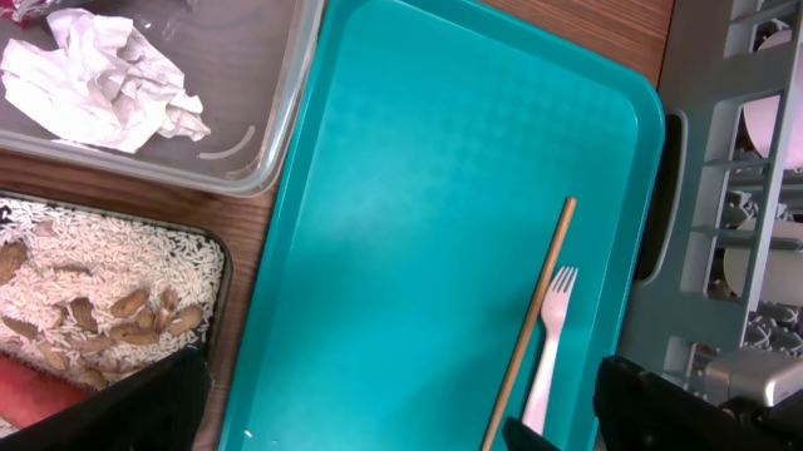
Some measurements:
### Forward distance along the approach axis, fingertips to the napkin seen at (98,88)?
15.2cm more.

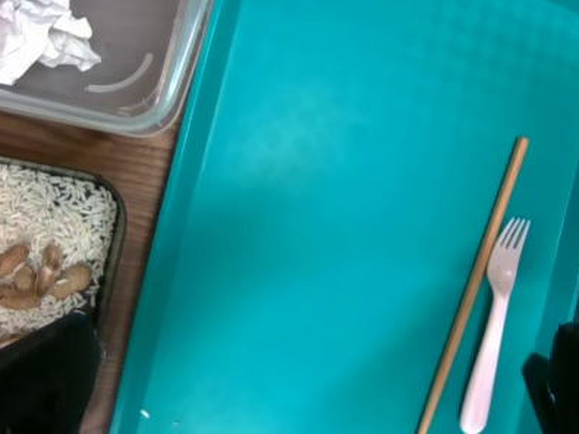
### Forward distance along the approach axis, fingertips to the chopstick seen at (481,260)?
20.5cm more.

